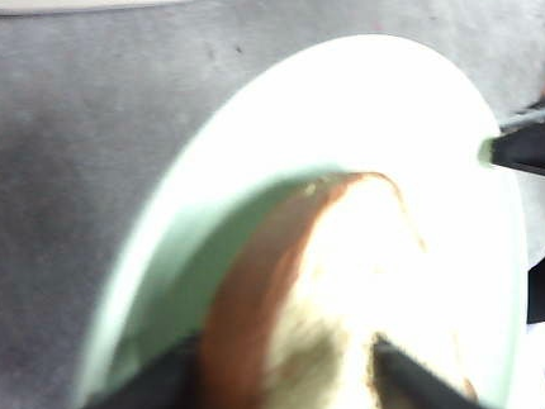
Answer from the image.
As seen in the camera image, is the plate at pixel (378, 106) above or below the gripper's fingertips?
The plate at pixel (378, 106) appears above the gripper's fingertips in the camera image.
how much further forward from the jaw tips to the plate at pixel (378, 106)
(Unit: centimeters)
Close to 6.1 centimeters.
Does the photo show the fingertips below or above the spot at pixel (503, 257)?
In the photo, the fingertips are below the spot at pixel (503, 257).
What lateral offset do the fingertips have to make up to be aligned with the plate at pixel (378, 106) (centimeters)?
Maybe 2.8 centimeters right.
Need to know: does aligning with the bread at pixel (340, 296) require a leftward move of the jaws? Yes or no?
No
